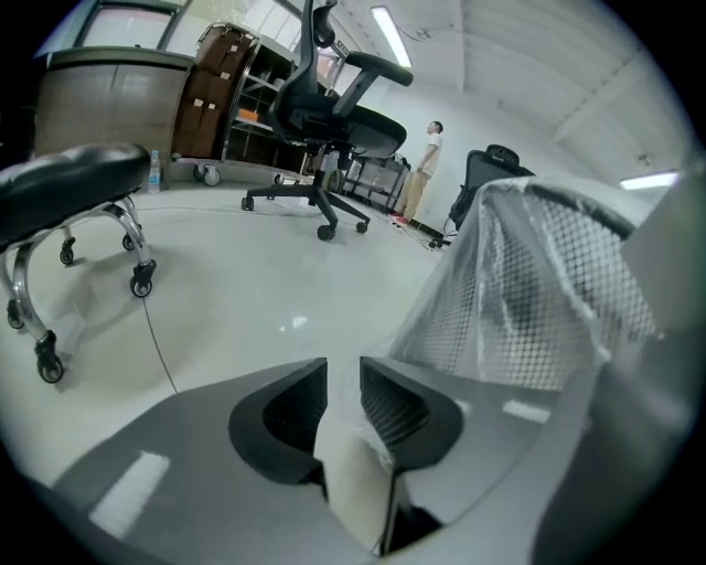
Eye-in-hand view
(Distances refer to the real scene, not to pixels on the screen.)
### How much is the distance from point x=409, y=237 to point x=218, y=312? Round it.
They're about 1.5 meters apart.

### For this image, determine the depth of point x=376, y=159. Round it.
Maybe 2.4 meters.

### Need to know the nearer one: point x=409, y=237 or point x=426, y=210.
Point x=409, y=237 is closer to the camera.

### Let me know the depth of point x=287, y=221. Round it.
It's 0.7 meters away.

